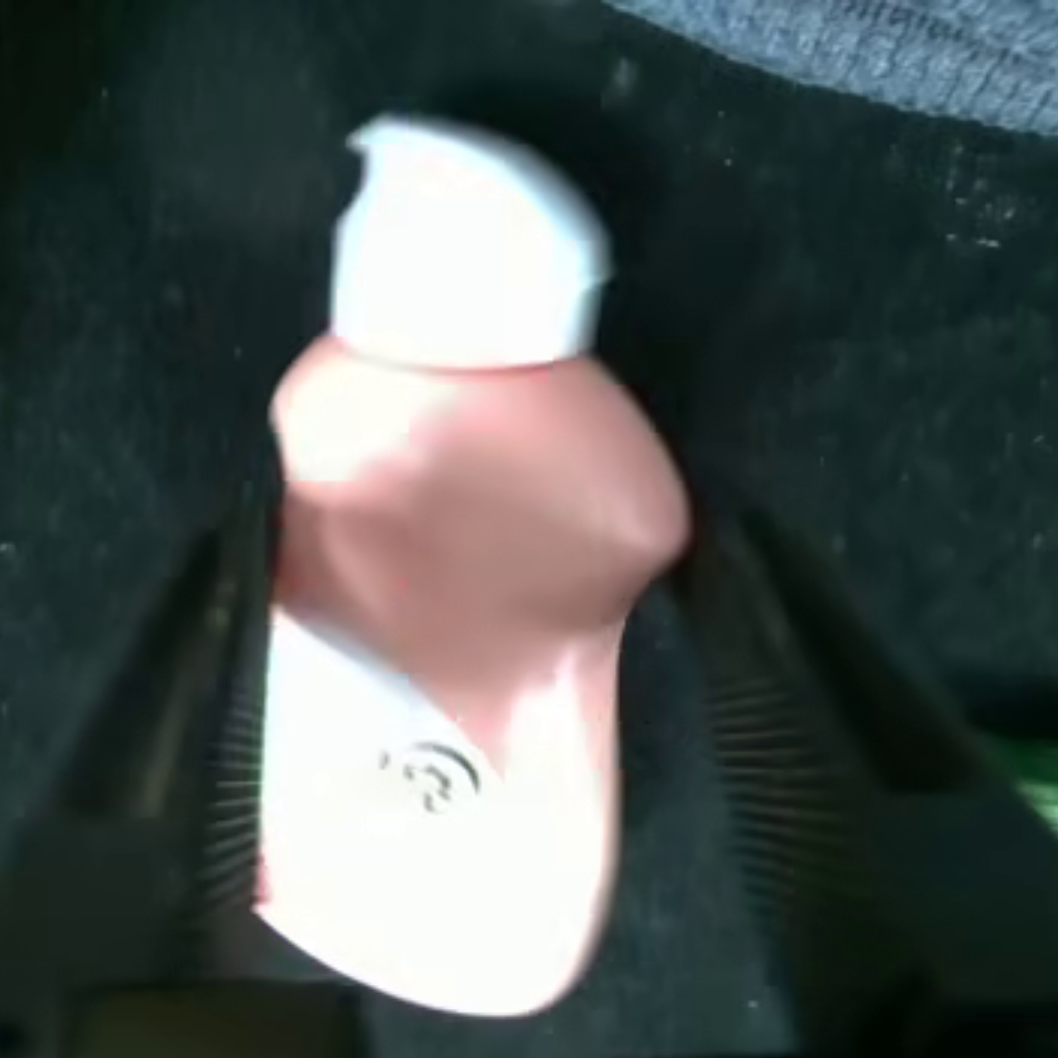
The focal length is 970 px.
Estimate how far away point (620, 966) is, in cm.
17.1
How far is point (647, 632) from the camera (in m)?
0.141
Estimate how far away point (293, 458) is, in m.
0.110
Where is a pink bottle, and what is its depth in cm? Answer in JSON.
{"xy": [485, 512], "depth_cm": 10.4}
